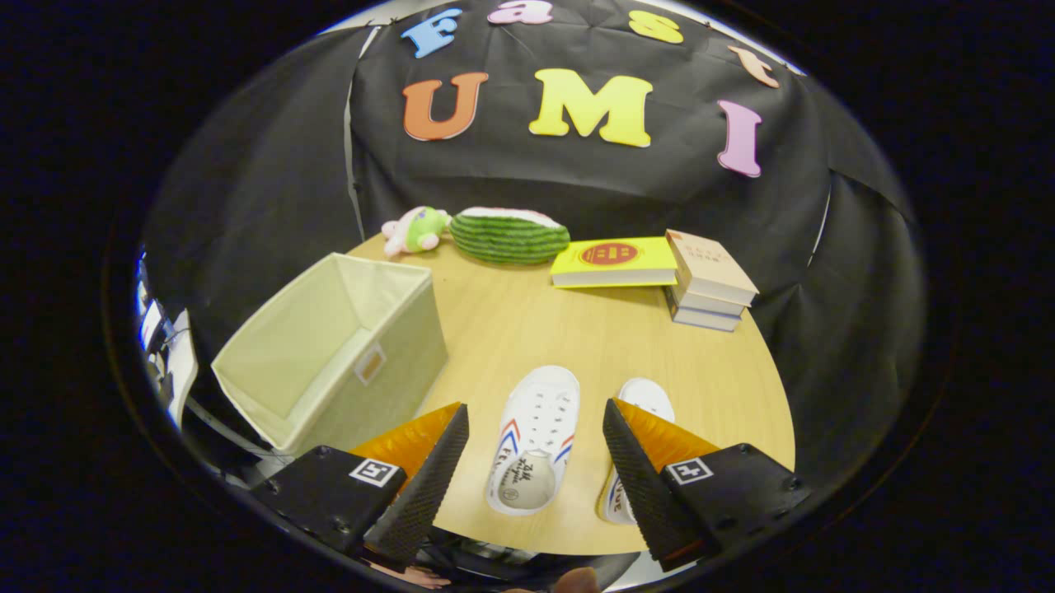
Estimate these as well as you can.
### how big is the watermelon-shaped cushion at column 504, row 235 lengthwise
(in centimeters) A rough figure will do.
28 cm end to end.

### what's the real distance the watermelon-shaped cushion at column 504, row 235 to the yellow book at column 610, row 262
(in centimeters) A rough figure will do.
I get 24 cm.

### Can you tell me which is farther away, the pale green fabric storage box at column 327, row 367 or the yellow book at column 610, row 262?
That's the yellow book.

